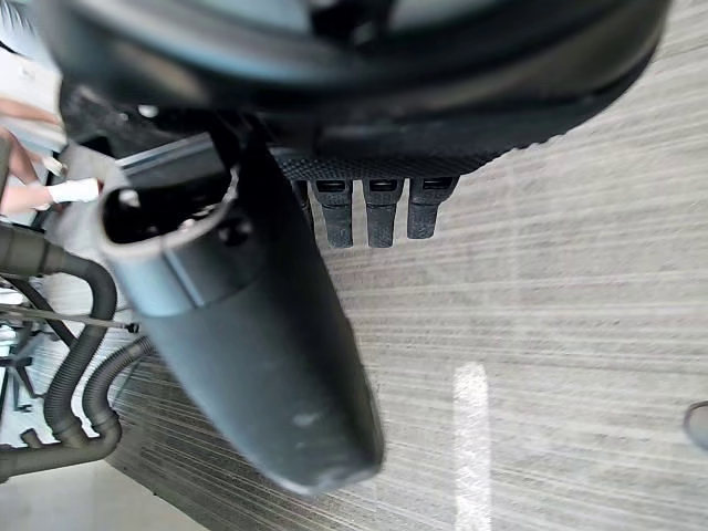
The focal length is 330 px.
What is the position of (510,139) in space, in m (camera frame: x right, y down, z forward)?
(0.028, -0.024, 0.061)

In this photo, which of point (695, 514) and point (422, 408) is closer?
point (695, 514)

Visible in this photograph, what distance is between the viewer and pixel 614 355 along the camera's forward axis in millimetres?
519

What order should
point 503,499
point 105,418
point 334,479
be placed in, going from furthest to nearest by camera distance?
point 105,418
point 503,499
point 334,479

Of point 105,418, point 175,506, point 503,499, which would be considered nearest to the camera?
point 503,499

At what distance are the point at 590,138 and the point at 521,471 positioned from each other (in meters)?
0.594

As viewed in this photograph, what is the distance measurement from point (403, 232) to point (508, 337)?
1.073 ft

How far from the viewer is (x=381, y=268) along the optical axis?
2.671 ft

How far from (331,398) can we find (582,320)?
0.607 m

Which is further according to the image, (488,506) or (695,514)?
(488,506)

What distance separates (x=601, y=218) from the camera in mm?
561

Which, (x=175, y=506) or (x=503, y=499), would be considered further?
(x=175, y=506)

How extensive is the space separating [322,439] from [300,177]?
2.53 inches

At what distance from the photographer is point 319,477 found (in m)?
0.080

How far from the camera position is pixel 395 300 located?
0.773 metres

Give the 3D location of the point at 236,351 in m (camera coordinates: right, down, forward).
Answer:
(-0.023, 0.015, 0.062)

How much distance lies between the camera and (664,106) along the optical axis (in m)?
0.533

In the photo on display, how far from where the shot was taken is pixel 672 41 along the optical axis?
54.0cm

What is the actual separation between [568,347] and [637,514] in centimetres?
24.7

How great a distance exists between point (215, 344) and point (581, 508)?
68.3cm

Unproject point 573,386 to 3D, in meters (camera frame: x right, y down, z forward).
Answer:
(0.350, 0.189, 0.544)

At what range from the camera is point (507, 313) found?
2.044ft

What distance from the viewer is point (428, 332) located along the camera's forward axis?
710 mm
